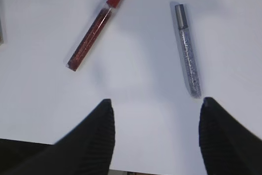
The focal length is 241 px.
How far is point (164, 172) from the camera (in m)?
0.340
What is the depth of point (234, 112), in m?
0.342
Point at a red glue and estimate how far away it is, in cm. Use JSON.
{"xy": [96, 34], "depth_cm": 31.5}
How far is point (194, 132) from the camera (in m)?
0.340
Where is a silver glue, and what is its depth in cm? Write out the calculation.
Position in the image: (188, 51)
Opposite edges: (179, 5), (196, 97)
Apparent size = √((196 − 179)² + (97 − 5)²) = 94 px
Real size ≈ 12.7 cm
Distance from the camera = focal length × real size ÷ apparent size = 241 × 12.7 ÷ 94 = 32.6 cm
